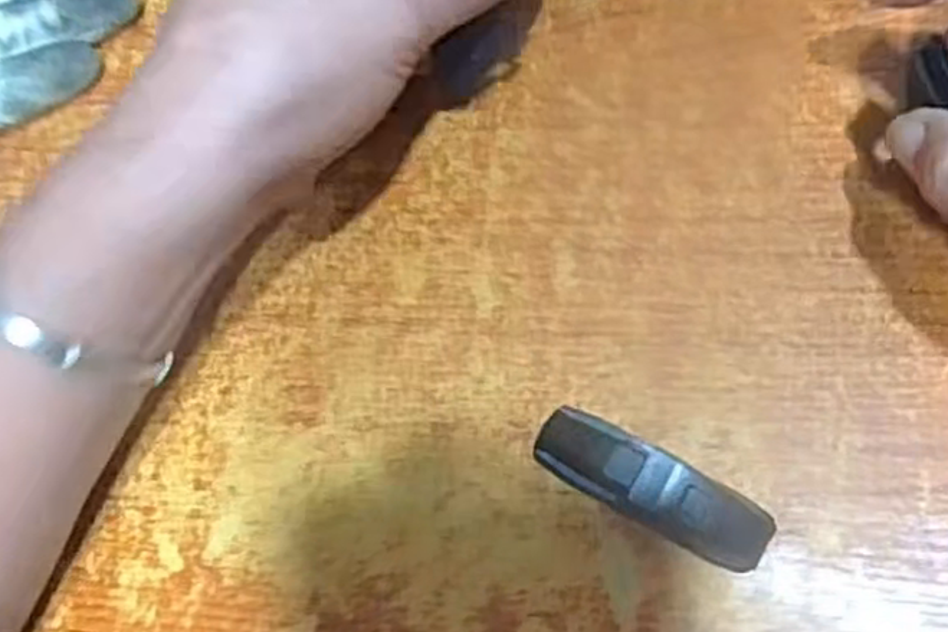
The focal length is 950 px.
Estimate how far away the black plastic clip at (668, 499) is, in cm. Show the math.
Opposite edges: (541, 428), (766, 551)
Real size ≈ 7.6 cm
Apparent size = √((766 − 541)² + (551 − 428)²) = 256 px
Depth = focal length × real size ÷ apparent size = 950 × 7.6 ÷ 256 = 28.2 cm
